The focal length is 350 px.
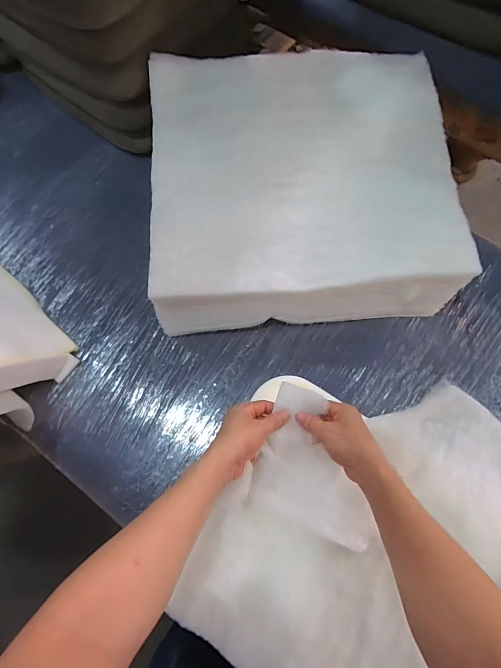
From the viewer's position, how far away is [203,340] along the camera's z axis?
691 millimetres

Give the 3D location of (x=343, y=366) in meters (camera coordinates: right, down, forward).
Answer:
(0.182, 0.064, 0.674)

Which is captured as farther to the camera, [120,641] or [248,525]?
[248,525]

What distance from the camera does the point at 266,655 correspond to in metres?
0.488

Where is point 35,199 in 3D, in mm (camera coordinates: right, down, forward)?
(-488, -307, 785)

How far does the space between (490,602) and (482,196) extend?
5.677 feet

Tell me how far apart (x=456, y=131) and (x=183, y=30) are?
661mm

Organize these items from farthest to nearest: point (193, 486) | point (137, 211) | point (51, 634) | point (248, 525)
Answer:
point (137, 211) > point (248, 525) > point (193, 486) > point (51, 634)

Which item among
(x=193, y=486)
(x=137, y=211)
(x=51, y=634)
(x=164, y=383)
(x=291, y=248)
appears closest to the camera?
(x=51, y=634)

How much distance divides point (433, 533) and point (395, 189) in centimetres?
52.7

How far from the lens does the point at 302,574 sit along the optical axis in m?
0.510

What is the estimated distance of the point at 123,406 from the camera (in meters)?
0.657

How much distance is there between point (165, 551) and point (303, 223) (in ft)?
1.706

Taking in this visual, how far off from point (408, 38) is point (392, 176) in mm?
406

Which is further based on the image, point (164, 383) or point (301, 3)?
point (301, 3)

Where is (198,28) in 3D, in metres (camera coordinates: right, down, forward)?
(-0.109, -0.644, 0.728)

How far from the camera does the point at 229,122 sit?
0.628 metres

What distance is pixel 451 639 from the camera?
0.311 metres

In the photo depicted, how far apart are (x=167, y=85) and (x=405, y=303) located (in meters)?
0.597

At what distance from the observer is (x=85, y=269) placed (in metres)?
0.742

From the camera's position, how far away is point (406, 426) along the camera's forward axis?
0.556m

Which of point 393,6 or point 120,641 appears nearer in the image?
point 120,641

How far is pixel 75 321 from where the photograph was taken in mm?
706
